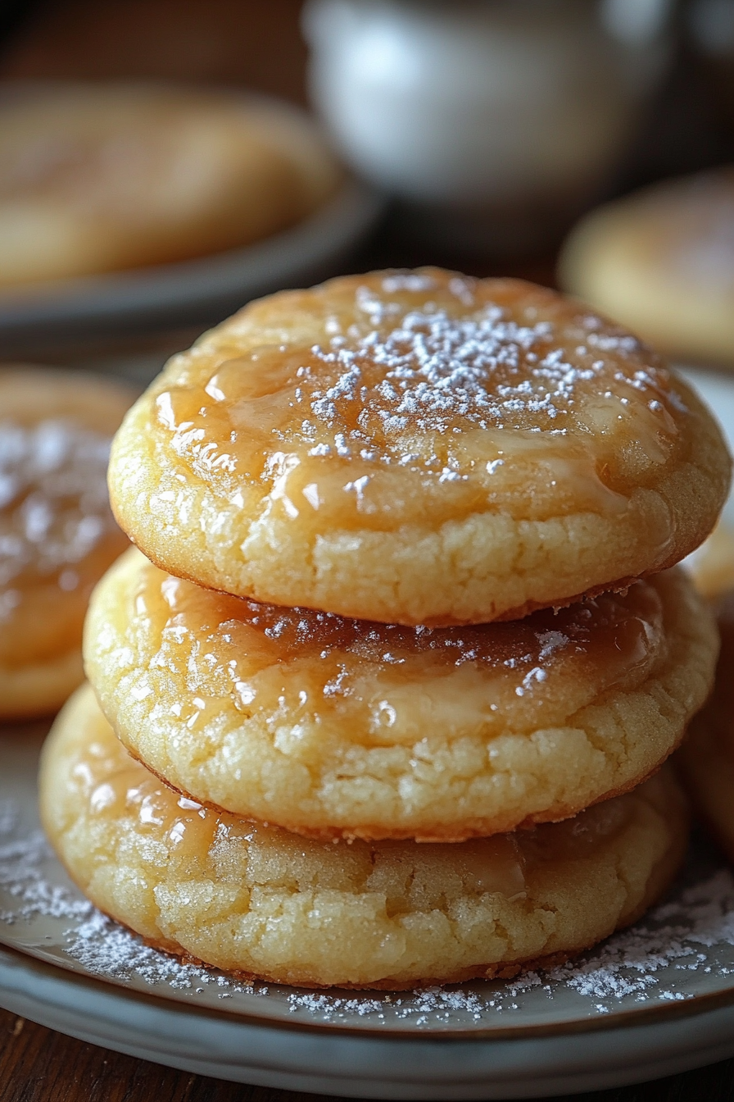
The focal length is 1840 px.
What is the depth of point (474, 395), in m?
0.233
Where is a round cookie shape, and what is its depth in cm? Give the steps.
Position in the image: (345, 881)
Opposite edges: (50, 838), (648, 903)
Size in the image = √((648 - 50)² + (903 - 838)²) = 602 px
Physical size ≈ 7.6 cm
Distance from the camera = focal length · physical size / size in the image = 1840 · 7.6 / 602 = 23.2 cm
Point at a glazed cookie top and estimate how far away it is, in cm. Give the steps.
Position in the image: (396, 704)
Opposite edges: (97, 695), (695, 708)
Size in the image = √((695 - 97)² + (708 - 695)²) = 598 px
Physical size ≈ 7.3 cm
Distance from the camera = focal length · physical size / size in the image = 1840 · 7.3 / 598 = 22.5 cm
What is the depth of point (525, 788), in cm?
22.0
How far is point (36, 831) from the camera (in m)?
0.265
